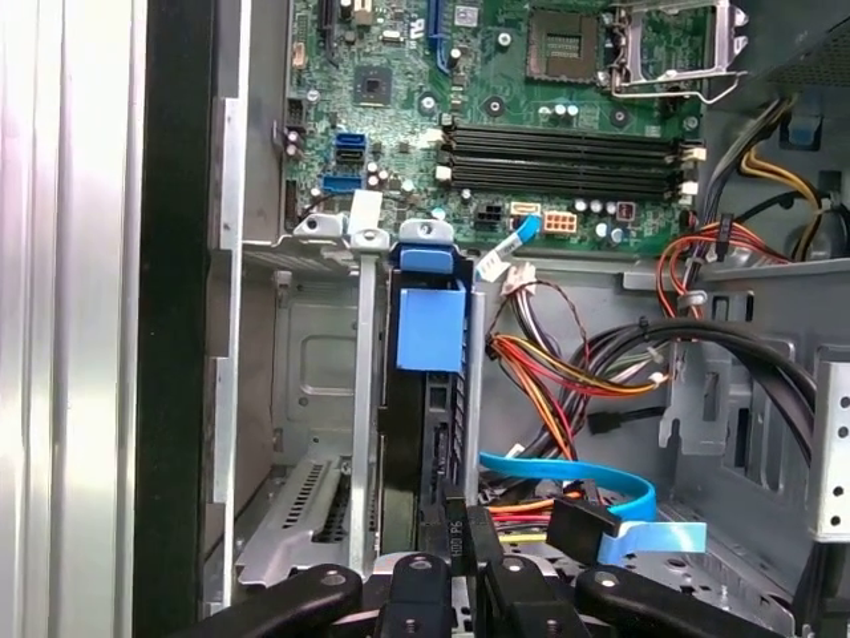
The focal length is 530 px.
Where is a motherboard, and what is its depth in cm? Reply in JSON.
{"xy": [470, 109], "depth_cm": 30.4}
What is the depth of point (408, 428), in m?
0.174
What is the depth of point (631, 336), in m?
0.278
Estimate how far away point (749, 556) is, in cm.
24.8
